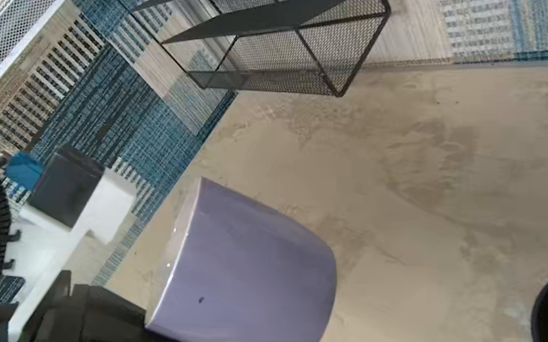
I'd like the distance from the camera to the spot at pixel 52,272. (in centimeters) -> That's 16.8 cm.
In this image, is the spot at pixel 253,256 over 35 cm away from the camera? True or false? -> False.
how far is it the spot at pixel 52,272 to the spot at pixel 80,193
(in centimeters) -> Approximately 3.9 cm.
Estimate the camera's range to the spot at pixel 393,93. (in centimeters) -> I'd estimate 55.6 cm.
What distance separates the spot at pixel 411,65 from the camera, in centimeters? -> Approximately 57.4 cm.
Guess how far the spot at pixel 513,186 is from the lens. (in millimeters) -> It's 394 mm away.
